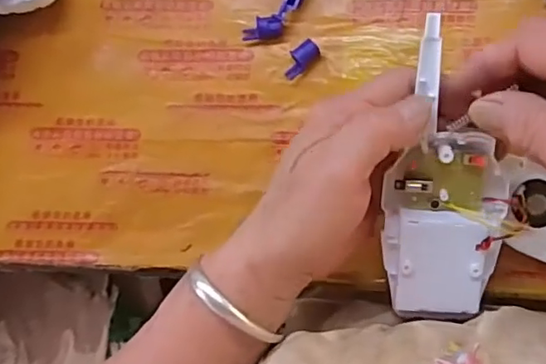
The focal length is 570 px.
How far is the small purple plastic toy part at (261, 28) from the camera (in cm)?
36.3
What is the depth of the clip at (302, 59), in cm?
35.9
